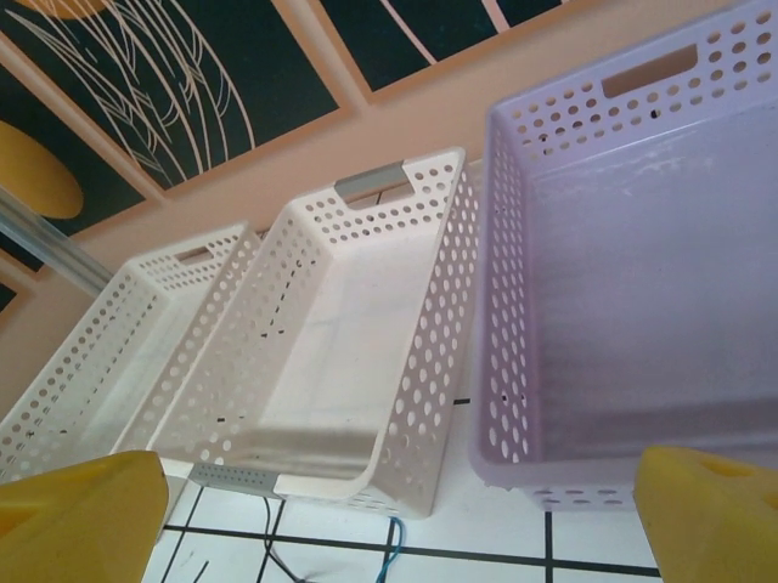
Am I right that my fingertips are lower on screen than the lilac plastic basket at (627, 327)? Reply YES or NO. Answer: YES.
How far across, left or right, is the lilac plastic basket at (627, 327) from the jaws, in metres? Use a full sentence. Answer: Lining my fingers up with the lilac plastic basket at (627, 327) takes a sideways move of 0.152 metres to the right.
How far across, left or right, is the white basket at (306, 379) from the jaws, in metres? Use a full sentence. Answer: Lining my fingers up with the white basket at (306, 379) takes a sideways move of 0.077 metres to the left.
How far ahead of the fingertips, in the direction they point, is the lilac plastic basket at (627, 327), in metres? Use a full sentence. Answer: Ignoring sideways offset, the lilac plastic basket at (627, 327) is ahead of the fingertips along the approach axis by 0.201 metres.
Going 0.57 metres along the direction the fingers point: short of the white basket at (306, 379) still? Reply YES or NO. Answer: NO
